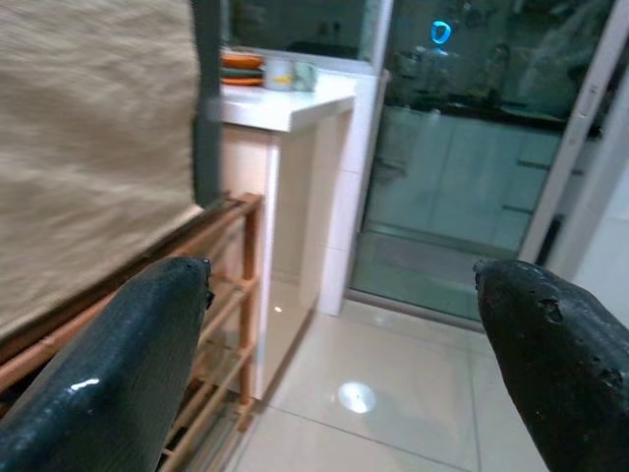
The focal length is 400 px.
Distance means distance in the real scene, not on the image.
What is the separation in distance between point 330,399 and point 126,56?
0.908 meters

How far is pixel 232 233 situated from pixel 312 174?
0.259 meters

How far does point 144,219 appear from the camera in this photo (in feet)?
1.487

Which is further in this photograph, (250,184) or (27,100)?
(250,184)

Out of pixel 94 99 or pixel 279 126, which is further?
pixel 279 126

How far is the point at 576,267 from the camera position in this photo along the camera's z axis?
1.063 meters

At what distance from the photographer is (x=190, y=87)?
47.8cm

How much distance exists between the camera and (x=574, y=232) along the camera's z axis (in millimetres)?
1100

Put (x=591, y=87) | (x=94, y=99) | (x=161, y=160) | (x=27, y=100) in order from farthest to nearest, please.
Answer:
(x=591, y=87) → (x=161, y=160) → (x=94, y=99) → (x=27, y=100)

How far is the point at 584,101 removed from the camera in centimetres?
103.9

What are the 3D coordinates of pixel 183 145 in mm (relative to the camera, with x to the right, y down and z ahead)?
(-164, -110, 496)

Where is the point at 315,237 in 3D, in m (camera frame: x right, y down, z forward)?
(0.002, 0.011, 1.078)

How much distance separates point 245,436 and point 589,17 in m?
1.318

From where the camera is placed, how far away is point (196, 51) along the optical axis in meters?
0.485

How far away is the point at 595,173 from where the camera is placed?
105.8 centimetres

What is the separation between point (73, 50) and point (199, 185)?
0.799 feet

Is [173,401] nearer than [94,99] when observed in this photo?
Yes

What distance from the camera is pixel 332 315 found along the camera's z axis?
53.11 inches

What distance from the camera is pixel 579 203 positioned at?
1102 millimetres

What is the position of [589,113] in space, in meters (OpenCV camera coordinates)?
(0.718, -0.315, 1.043)

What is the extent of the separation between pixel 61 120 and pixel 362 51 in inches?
36.63

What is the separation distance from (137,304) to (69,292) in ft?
1.197

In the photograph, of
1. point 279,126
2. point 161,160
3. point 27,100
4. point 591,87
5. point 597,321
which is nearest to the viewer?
point 597,321
